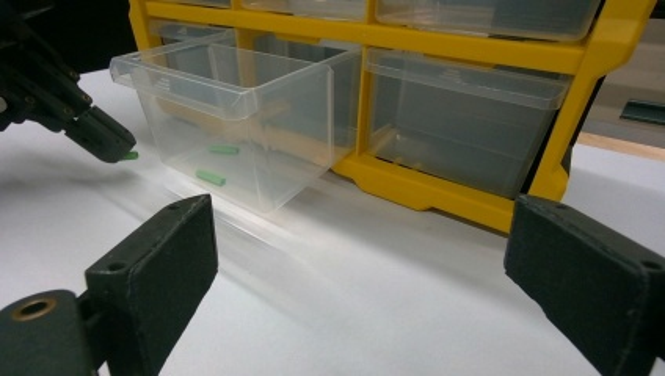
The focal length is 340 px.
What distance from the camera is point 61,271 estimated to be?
19.7cm

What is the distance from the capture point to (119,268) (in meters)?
0.062

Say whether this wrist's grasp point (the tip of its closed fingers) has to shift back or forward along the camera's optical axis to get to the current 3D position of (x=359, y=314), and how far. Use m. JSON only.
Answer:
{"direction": "forward", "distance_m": 0.064}

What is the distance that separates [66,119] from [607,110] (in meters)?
1.406

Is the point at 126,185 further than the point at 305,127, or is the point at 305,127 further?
the point at 126,185

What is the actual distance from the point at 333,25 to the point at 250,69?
75 millimetres

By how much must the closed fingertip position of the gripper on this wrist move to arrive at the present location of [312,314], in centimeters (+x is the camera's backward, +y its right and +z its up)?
(-6.3, -1.9, -5.9)

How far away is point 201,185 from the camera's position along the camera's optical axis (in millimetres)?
274

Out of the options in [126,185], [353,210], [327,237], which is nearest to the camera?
[327,237]

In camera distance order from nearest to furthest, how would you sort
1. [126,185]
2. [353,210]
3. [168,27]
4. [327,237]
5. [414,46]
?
1. [414,46]
2. [327,237]
3. [353,210]
4. [126,185]
5. [168,27]

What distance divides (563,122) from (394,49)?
0.103 meters

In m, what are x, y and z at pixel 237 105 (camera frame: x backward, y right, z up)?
(-0.159, -0.044, 0.038)

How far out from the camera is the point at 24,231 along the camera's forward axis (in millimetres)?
227

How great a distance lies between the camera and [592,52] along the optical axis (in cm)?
15.6

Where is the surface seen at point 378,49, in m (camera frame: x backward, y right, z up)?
(-0.217, 0.030, 0.088)

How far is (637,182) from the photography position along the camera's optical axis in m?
0.287

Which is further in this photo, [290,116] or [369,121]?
[369,121]

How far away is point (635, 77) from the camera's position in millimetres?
1034

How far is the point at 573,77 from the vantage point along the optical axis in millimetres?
167

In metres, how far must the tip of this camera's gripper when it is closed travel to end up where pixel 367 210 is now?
0.139

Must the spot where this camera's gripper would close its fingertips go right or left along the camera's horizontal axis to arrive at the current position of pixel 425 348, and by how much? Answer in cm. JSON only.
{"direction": "right", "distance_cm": 3.6}

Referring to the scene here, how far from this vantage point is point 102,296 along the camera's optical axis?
6.0cm

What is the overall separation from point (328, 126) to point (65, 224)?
0.193 m

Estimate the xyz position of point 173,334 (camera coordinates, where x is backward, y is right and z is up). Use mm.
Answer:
(-73, -34, -32)

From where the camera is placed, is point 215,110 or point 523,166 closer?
point 215,110

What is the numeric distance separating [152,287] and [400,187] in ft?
0.655

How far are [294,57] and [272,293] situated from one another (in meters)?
0.176
